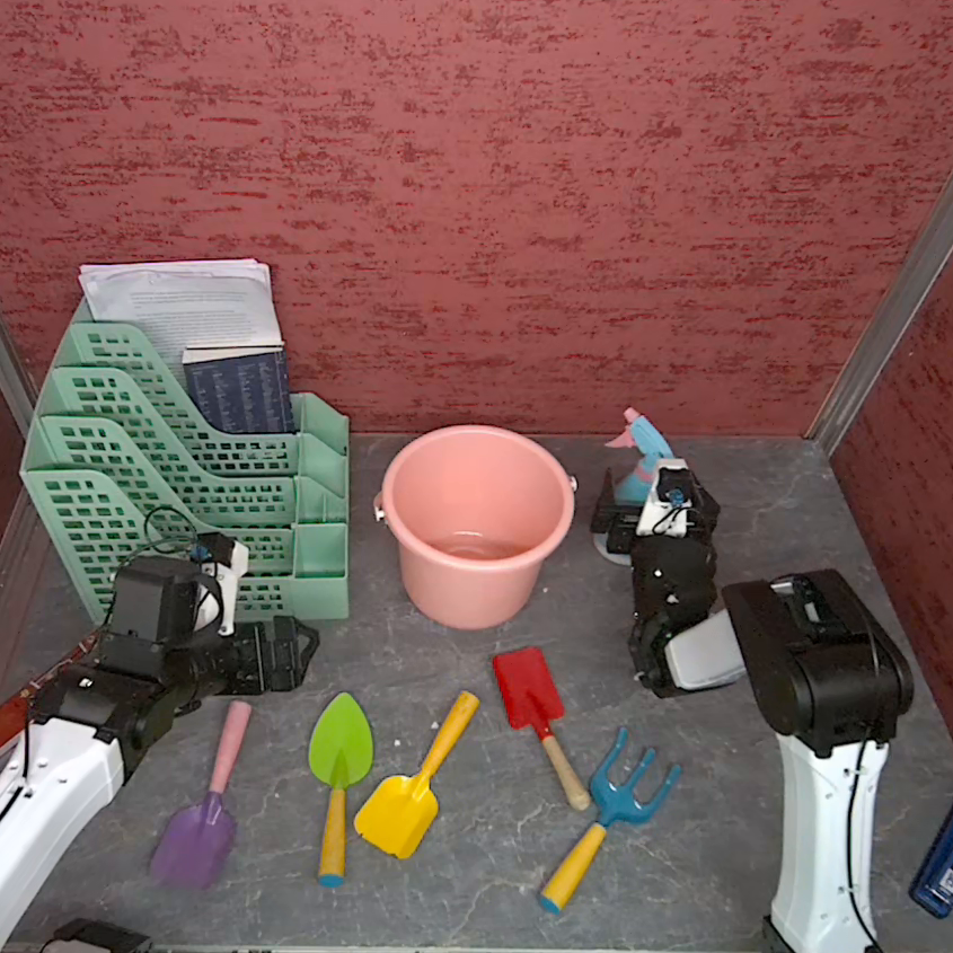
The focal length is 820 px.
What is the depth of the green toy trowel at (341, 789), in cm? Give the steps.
Edges: (341, 691), (341, 887)
Real size ≈ 21.1 cm
Apparent size = 887 − 691 = 196 px
Distance from the camera = focal length × real size / apparent size = 820 × 21.1 / 196 = 88.3 cm
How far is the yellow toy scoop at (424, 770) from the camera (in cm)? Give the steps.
Edges: (377, 848), (470, 692)
Real size ≈ 19.5 cm
Apparent size = √((470 − 377)² + (848 − 692)²) = 182 px
Distance from the camera = focal length × real size / apparent size = 820 × 19.5 / 182 = 87.9 cm
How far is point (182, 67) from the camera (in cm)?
85.0
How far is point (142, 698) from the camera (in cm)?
57.8
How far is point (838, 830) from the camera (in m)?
0.619
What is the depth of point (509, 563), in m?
0.872
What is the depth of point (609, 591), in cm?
106.9
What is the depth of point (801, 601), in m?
0.674
